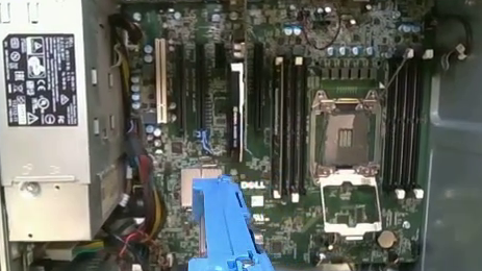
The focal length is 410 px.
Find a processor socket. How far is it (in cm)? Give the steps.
Location: (346, 125)
Edges: (310, 134), (380, 134)
Span in pixels = 380 − 310 = 70 px
Actual span ≈ 7.8 cm
Distance = focal length × actual span ÷ span in pixels = 410 × 7.8 ÷ 70 = 45.7 cm
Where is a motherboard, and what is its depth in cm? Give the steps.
Location: (295, 95)
Edges: (143, 124), (425, 121)
Span in pixels = √((425 − 143)² + (124 − 121)²) = 282 px
Actual span ≈ 31.2 cm
Distance = focal length × actual span ÷ span in pixels = 410 × 31.2 ÷ 282 = 45.4 cm
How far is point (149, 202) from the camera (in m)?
0.391
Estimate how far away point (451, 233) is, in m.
0.421
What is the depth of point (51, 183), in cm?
30.8
